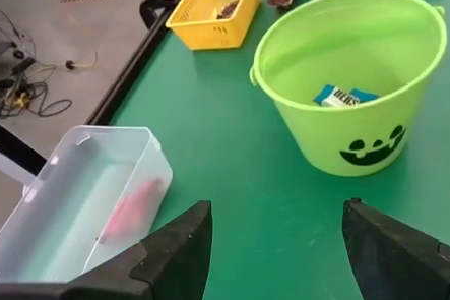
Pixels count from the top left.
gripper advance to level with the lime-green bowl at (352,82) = 27.2 centimeters.
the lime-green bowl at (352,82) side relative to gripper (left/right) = Right.
